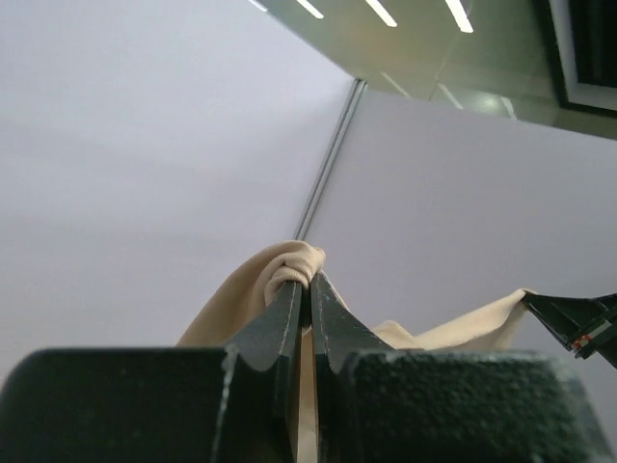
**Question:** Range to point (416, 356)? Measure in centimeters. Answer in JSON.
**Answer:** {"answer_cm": 3.2}

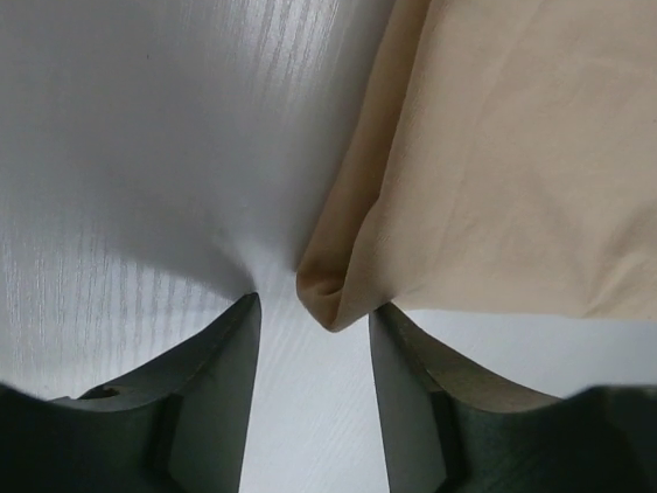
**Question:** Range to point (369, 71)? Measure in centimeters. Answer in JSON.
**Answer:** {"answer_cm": 11.7}

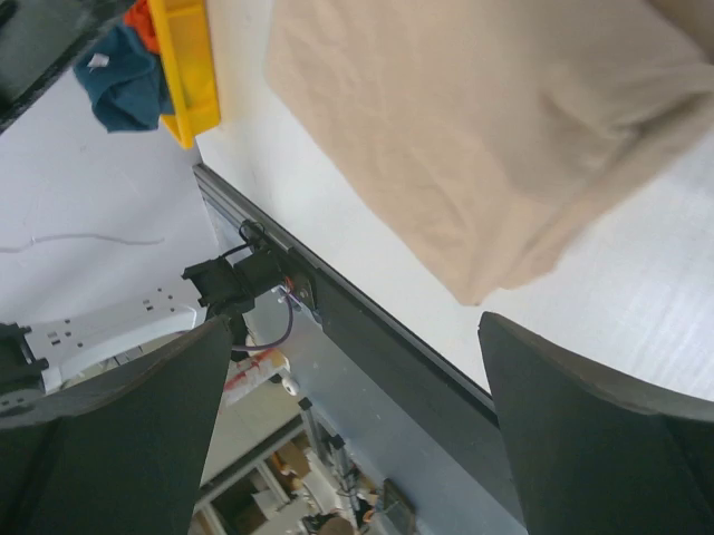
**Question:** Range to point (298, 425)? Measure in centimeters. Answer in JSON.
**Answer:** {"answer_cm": 304.5}

